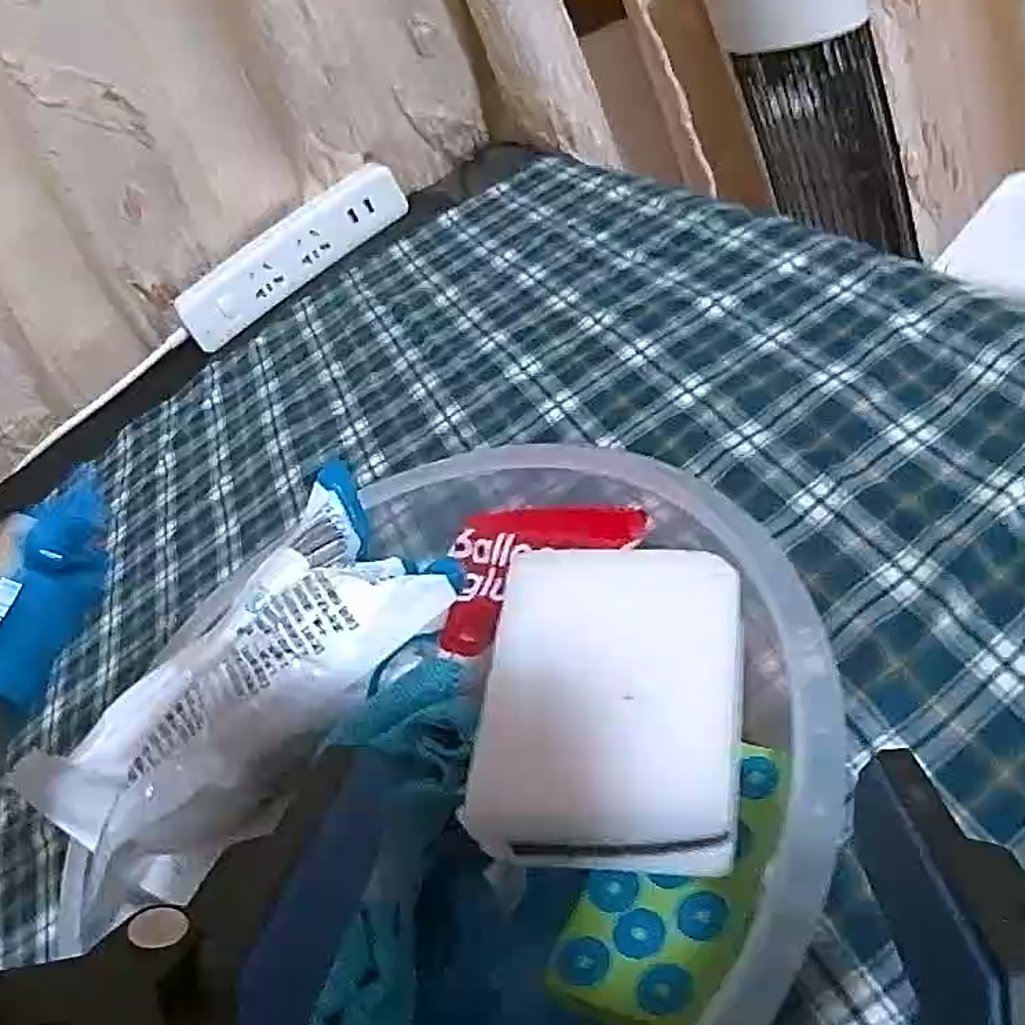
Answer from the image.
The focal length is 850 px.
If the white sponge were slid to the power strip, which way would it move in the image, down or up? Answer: up
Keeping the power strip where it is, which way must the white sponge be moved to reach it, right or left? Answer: left
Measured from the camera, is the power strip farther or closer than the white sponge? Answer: farther
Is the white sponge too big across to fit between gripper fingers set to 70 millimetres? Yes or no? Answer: no
